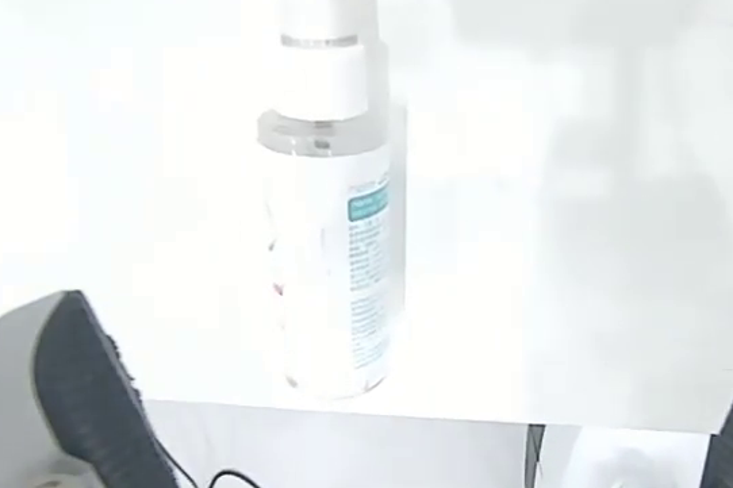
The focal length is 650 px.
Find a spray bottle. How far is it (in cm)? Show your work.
Location: (332, 175)
Edge pixels: (261, 169), (389, 158)
Size in the image = √((389 − 261)² + (169 − 158)²) = 128 px
Actual size ≈ 3.7 cm
Depth = focal length × actual size ÷ size in the image = 650 × 3.7 ÷ 128 = 18.8 cm
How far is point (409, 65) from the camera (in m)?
0.200
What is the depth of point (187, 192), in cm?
22.8
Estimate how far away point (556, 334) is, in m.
0.250
